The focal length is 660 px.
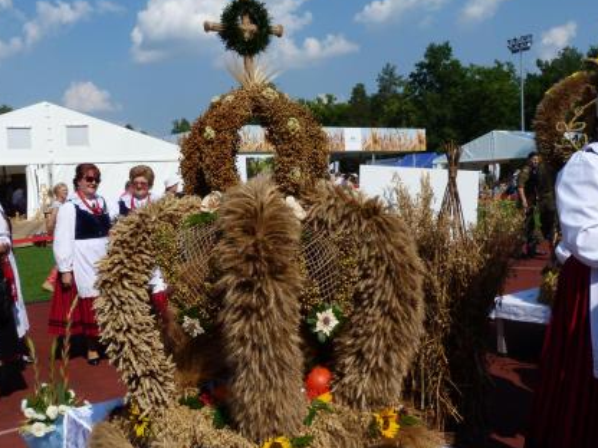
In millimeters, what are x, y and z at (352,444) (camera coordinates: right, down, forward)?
(227, 932, 2786)

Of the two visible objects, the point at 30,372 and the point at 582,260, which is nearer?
the point at 582,260

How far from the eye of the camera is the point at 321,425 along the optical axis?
110 inches

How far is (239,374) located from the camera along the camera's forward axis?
2.61m

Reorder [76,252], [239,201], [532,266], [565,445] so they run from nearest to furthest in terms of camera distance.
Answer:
[239,201] → [565,445] → [76,252] → [532,266]

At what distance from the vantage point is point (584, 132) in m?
5.02

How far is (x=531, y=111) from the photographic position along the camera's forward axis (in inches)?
2568

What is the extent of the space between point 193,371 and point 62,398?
128 cm

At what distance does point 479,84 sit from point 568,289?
219 feet

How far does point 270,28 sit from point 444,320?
1898 millimetres

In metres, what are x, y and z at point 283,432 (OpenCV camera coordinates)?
(-0.06, 0.86, 2.69)

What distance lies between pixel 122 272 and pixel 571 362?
6.86ft

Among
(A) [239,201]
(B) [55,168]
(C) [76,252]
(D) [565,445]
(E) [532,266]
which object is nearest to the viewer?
(A) [239,201]

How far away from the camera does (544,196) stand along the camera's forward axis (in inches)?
259

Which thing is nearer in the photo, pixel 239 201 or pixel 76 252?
pixel 239 201

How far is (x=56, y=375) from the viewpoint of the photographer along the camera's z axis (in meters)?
6.33

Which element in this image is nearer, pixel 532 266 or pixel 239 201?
pixel 239 201

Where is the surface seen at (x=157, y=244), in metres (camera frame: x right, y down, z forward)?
(-0.64, 0.09, 2.95)

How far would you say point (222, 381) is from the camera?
10.5 ft

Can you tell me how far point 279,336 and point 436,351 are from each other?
5.16 ft

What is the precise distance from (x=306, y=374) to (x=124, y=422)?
3.25 feet

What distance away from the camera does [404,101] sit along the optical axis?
73402 millimetres

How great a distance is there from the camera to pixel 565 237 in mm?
3006
